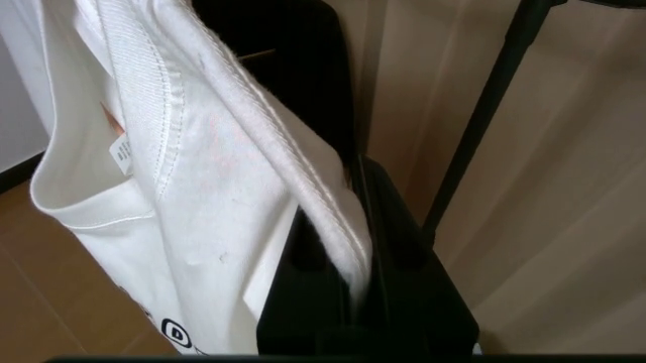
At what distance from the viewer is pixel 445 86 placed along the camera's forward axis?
0.59m

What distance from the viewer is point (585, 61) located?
439mm

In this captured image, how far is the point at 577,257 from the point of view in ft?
2.10

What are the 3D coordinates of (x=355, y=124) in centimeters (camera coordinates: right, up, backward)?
(8.5, 13.8, -76.8)

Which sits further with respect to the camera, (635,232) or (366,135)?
(366,135)

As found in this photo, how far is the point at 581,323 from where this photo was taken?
2.418 feet

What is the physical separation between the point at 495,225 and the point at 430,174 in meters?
0.18

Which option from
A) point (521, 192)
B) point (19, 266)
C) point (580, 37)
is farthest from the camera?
point (19, 266)

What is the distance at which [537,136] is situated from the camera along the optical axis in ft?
1.80

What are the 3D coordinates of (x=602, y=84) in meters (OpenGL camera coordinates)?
(0.395, 0.138, -0.444)

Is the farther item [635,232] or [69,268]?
[69,268]

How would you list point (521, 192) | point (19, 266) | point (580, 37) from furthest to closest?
point (19, 266) → point (521, 192) → point (580, 37)

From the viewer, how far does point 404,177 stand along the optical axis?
0.83 m

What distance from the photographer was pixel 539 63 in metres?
0.47

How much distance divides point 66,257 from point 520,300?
1.44 metres

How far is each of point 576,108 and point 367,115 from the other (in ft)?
1.25

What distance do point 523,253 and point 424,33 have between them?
1.760 feet

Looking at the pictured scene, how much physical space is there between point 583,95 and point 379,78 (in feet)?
1.11

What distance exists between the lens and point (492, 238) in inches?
30.11

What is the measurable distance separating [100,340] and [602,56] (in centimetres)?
146.2

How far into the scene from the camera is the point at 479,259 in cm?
83.7

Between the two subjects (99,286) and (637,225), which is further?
(99,286)

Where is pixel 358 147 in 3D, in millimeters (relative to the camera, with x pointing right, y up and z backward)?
(97, 88, -812)
